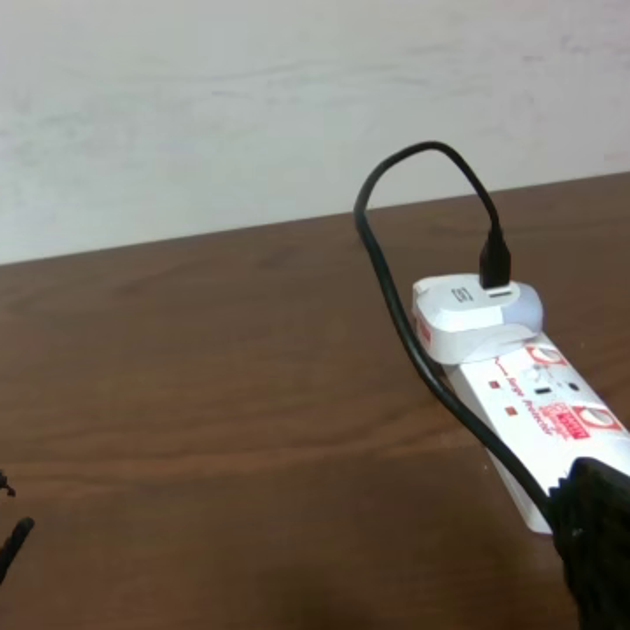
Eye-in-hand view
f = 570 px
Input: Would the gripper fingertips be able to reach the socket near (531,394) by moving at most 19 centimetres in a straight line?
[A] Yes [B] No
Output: B
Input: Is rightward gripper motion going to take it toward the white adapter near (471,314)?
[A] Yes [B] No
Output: A
